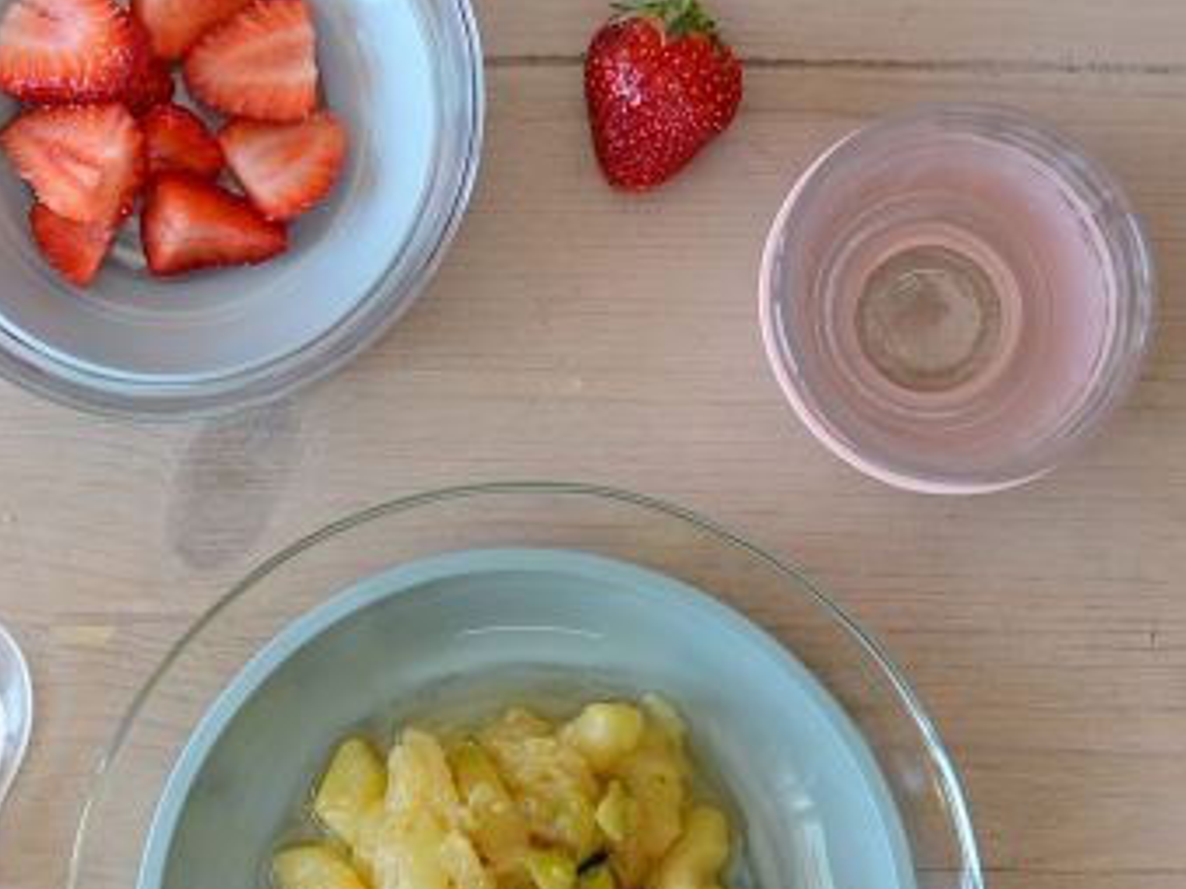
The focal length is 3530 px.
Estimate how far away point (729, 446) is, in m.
0.747
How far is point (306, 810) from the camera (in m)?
0.742
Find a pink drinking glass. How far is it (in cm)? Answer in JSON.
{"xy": [956, 299], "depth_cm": 75.4}
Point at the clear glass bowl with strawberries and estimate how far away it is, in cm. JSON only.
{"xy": [166, 99], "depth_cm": 73.2}
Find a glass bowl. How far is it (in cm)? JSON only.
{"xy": [134, 841], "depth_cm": 73.8}
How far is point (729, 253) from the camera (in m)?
0.745
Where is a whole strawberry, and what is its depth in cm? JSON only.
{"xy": [659, 89], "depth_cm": 72.2}
